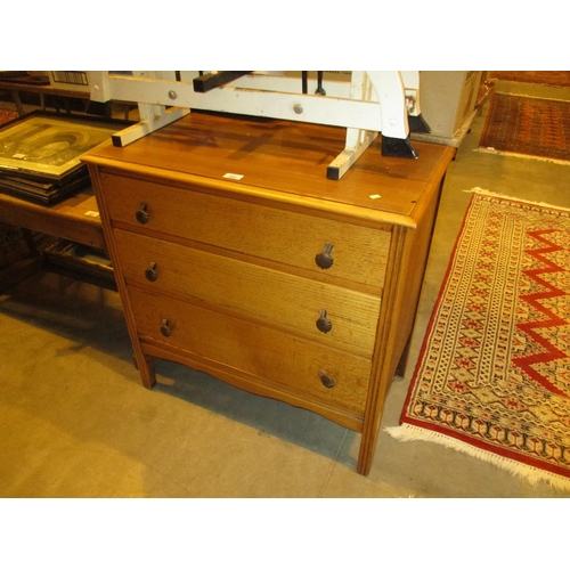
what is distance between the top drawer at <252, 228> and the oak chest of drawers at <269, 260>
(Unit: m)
0.08 meters
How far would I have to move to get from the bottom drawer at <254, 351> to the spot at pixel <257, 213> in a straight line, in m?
0.39 meters
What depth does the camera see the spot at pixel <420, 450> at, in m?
1.74 meters
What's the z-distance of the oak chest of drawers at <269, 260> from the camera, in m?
1.42 meters
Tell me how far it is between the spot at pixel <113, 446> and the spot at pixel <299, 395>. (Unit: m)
0.54 meters
